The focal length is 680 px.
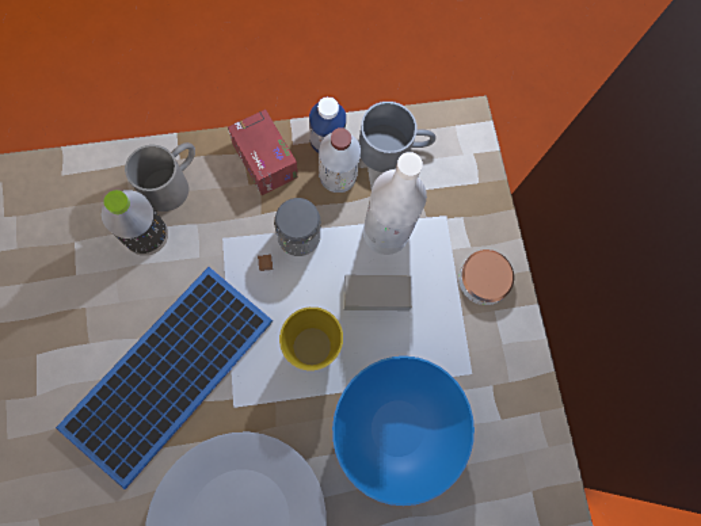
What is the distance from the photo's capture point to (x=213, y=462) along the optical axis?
99.7 cm

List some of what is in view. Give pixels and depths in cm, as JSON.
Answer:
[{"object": "bottle", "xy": [134, 221], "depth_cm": 94.7}, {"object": "jar", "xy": [297, 227], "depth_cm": 98.9}, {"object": "block", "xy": [377, 293], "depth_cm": 103.8}, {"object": "mug", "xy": [156, 172], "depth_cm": 109.8}]

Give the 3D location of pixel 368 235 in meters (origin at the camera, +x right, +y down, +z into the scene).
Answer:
(0.028, -0.043, 1.044)

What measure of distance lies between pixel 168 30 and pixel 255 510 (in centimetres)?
143.4

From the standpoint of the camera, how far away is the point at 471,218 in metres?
1.108

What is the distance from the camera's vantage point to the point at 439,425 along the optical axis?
101.7 centimetres

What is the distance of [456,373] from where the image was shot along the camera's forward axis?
1.049 metres

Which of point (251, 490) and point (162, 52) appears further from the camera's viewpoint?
point (162, 52)

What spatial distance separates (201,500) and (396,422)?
0.962ft

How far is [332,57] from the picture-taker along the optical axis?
6.360ft

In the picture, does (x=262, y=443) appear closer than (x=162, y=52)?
Yes

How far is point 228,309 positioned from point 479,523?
485mm

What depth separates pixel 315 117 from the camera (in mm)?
1030

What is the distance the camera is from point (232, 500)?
0.992 metres

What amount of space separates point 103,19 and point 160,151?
112.6 cm

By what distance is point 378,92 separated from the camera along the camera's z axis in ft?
6.298

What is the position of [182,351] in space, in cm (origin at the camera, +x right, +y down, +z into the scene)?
(-24.3, 12.8, 102.3)
